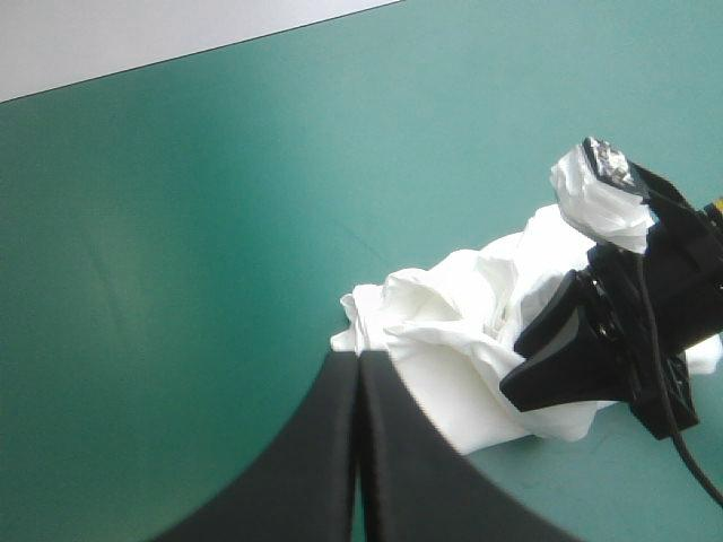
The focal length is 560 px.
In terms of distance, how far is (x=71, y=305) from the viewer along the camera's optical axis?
481 mm

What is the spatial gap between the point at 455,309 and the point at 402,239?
110mm

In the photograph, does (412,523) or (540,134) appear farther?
(540,134)

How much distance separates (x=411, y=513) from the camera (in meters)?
0.063

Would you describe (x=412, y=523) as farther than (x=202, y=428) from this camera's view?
No

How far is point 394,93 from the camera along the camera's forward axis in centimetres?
54.7

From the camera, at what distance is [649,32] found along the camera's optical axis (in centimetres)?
55.3

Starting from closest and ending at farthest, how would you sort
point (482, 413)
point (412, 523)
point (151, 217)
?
point (412, 523) → point (482, 413) → point (151, 217)

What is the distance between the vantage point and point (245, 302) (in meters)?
0.470

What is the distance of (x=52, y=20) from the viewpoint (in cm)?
62.1

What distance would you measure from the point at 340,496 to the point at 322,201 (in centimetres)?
44.3

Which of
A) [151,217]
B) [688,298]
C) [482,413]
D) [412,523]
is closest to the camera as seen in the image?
[412,523]

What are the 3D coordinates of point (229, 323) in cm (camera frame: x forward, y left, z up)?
(46.3, 10.5, -6.7)

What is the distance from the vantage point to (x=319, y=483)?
0.229 ft

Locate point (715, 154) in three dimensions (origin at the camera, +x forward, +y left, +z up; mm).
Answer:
(493, -313, 78)

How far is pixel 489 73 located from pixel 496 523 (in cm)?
53.7

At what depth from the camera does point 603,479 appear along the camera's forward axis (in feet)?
1.297

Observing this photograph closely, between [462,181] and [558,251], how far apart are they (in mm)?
113

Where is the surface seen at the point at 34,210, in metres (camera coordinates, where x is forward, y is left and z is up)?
(0.523, 0.299, 0.030)

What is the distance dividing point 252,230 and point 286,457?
43.1 centimetres

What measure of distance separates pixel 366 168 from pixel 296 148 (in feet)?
0.233

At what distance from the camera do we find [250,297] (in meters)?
0.471
